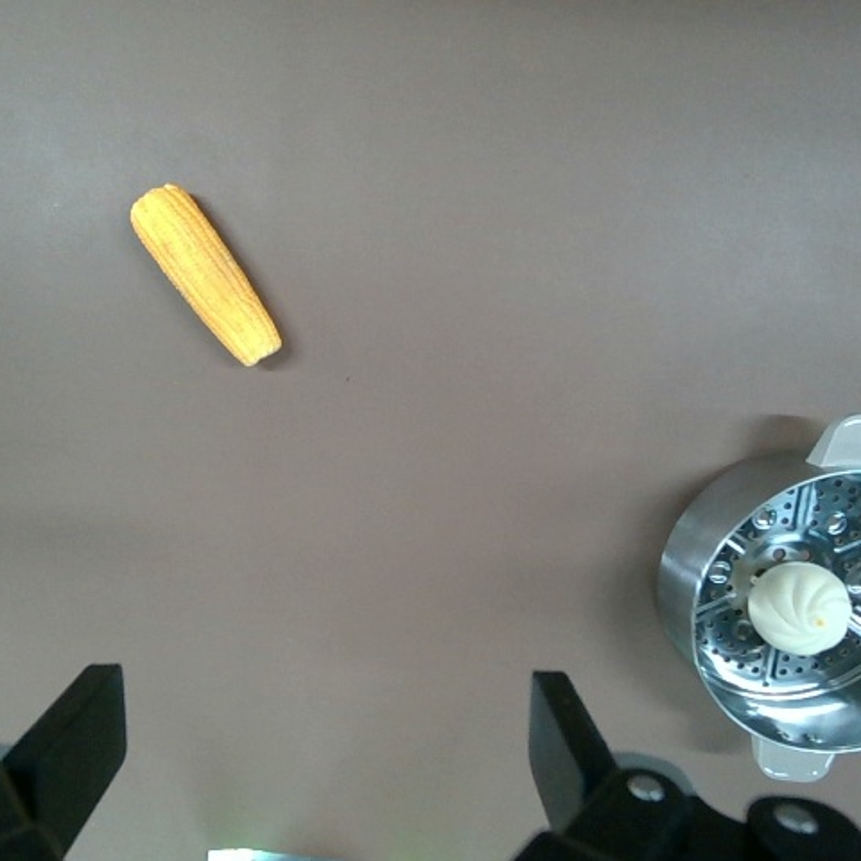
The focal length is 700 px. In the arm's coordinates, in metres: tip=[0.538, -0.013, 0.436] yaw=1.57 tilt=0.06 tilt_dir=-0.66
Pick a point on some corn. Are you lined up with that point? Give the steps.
Corn: at (182, 241)
Going straight down, the gripper lands at: (380, 419)
Error right in the picture ~ -0.148 m
Error up in the picture ~ 0.146 m
Picture right, in the arm's axes = (cos(yaw), sin(yaw)) = (cos(1.57), sin(1.57)) = (0.001, 1.000)
Picture up, in the arm's axes = (-sin(yaw), cos(yaw)) = (-1.000, 0.001)
Move = error right * picture right + error up * picture up = -0.148 * (0.001, 1.000) + 0.146 * (-1.000, 0.001) = (-0.146, -0.148) m
Goal = tip + move = (0.538, -0.013) + (-0.146, -0.148) = (0.392, -0.161) m
Distance to move = sqrt((-0.146)**2 + (-0.148)**2) = 0.208 m
Lined up (within 0.02 m)? 0.208 >= 0.02, so no
